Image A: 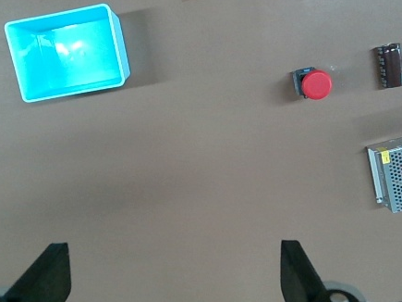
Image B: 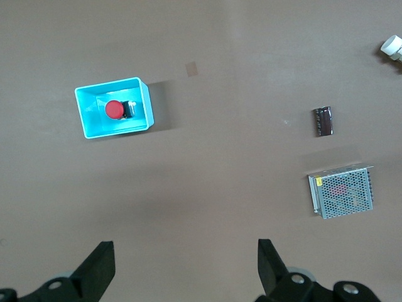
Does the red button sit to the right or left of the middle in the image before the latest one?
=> right
